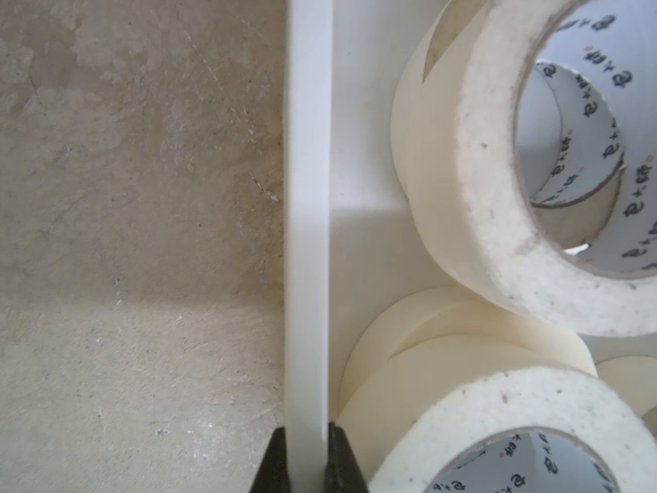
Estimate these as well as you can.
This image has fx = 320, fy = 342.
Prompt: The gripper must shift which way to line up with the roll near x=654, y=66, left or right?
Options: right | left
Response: right

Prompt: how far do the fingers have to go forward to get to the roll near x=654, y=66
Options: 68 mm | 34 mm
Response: 68 mm

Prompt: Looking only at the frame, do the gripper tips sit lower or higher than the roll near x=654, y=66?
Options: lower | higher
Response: lower

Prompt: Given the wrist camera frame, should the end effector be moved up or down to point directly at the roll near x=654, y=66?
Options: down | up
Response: up

